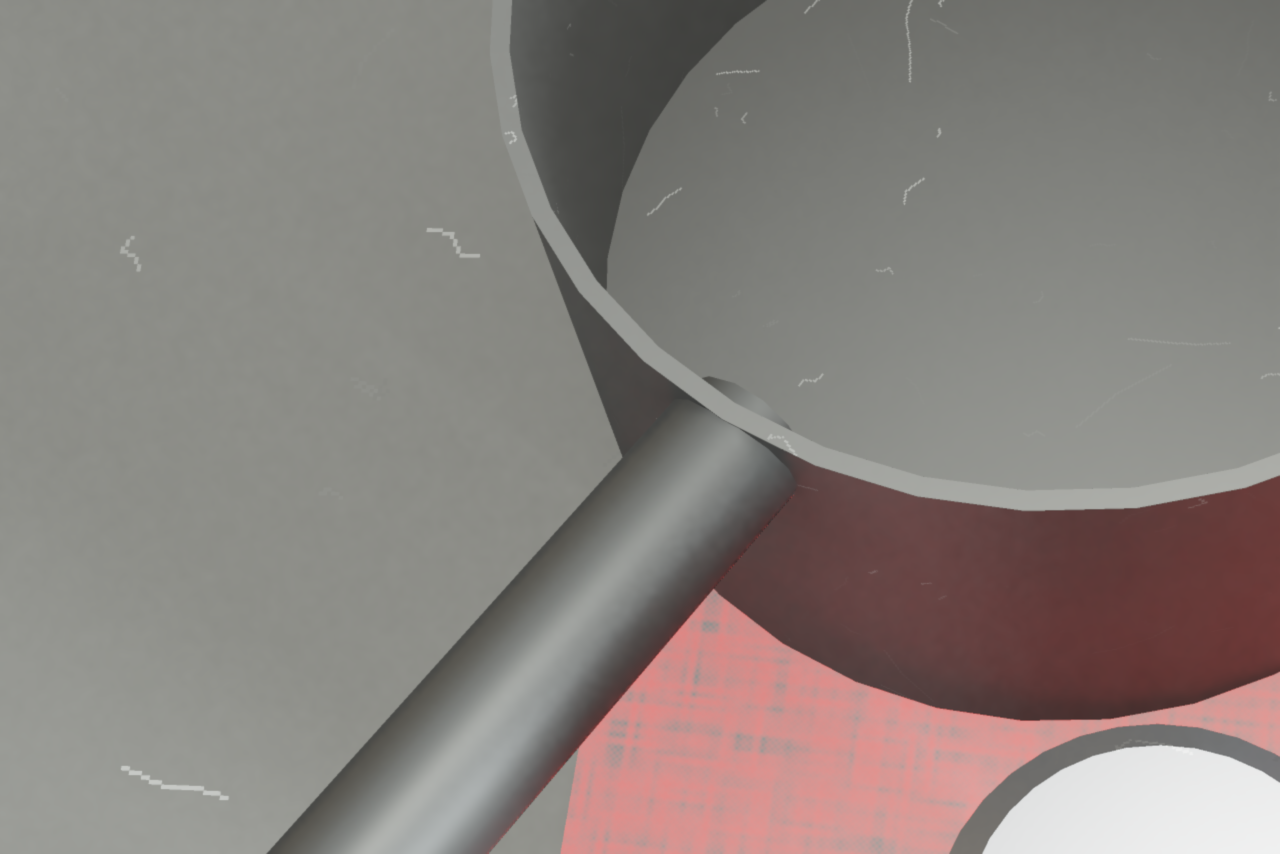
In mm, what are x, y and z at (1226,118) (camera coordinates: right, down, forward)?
(107, -56, 493)

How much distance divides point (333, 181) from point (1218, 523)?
20.6 centimetres

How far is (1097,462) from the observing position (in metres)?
0.47

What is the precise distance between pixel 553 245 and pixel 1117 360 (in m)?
0.13

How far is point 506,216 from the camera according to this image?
508 millimetres

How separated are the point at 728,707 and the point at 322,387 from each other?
98 millimetres

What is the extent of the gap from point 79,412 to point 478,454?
0.250 ft

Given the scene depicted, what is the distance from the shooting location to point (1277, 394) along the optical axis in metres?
0.47

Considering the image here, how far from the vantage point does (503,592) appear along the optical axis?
370mm

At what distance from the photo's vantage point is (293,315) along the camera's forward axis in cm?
50.5

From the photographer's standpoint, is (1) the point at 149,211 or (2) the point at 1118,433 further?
(1) the point at 149,211

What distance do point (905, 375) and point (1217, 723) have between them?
0.267 ft

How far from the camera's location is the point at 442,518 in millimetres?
483

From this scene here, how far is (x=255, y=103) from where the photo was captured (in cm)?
52.6

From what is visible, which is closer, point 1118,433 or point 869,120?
point 1118,433

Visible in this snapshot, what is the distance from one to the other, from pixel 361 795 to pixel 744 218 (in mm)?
180

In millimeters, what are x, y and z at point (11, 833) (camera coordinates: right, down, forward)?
(-108, 70, 468)

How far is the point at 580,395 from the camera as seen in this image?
49.0cm

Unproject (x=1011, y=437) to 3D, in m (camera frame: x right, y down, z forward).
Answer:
(0.065, 0.002, 0.472)

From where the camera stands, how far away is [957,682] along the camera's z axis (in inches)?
17.39
